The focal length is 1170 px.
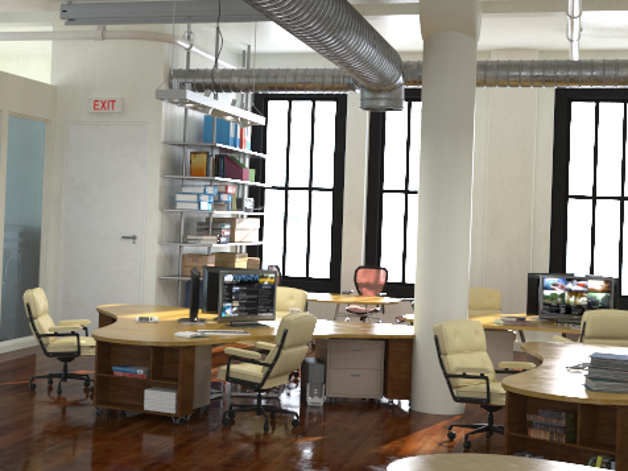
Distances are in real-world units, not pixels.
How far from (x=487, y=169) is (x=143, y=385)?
28.7ft

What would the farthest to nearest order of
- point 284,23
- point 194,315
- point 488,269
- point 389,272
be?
point 389,272 → point 488,269 → point 194,315 → point 284,23

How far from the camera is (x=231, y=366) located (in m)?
10.3

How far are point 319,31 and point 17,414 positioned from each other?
4253 mm

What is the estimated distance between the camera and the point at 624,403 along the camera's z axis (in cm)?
807

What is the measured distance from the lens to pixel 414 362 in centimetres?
1180

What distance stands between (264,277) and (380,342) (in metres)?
1.32

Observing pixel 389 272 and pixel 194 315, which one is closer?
pixel 194 315

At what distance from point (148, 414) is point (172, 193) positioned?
569 centimetres

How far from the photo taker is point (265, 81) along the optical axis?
15.2 metres

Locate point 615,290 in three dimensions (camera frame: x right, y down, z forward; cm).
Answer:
(340, 62, 1410)

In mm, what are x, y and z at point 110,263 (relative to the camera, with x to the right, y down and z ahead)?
(-2726, 375, 15468)

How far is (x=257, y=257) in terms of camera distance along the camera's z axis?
18.4 meters

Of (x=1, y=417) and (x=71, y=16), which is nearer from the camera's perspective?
(x=1, y=417)

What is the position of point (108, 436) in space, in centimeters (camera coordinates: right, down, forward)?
(-168, 164, 950)

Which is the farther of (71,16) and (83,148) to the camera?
(83,148)

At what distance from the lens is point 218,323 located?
11848 millimetres

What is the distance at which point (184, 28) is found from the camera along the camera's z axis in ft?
52.6

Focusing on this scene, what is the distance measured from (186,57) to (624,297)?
24.4 feet

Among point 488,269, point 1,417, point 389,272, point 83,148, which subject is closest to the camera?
point 1,417

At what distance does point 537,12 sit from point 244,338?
563 centimetres

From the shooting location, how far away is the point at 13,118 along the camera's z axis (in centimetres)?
1450

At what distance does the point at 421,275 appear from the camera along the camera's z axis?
38.5ft
